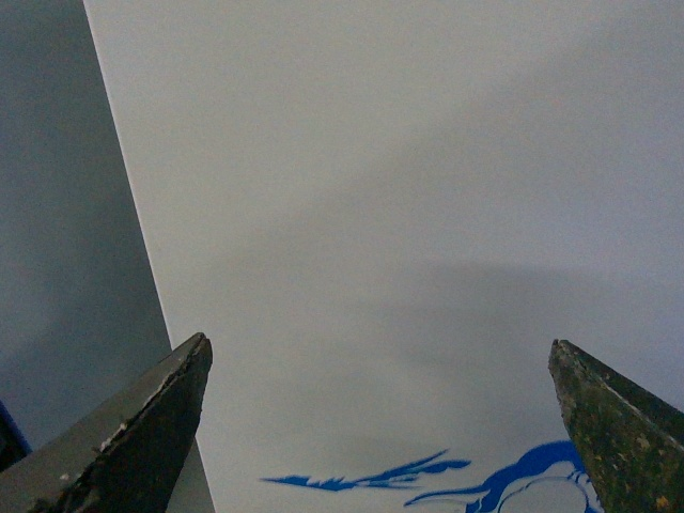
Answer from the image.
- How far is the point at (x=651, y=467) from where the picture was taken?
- Its depth is about 7.2 cm.
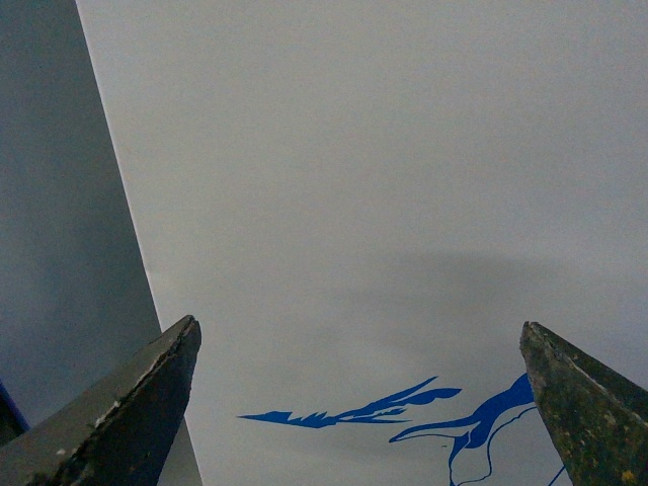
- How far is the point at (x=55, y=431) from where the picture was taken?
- Its depth is about 6.2 cm.
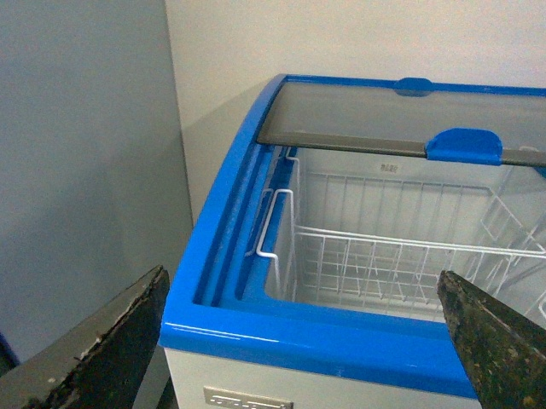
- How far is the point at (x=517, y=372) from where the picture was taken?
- Its depth is about 7.3 cm.
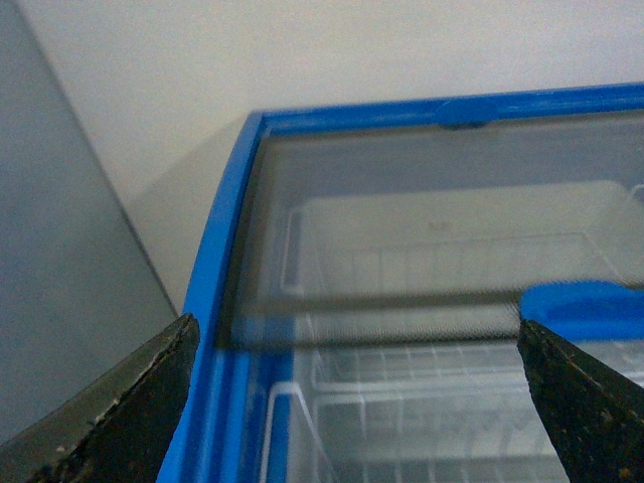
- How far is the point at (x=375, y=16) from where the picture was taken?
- Its depth is about 45.5 cm.
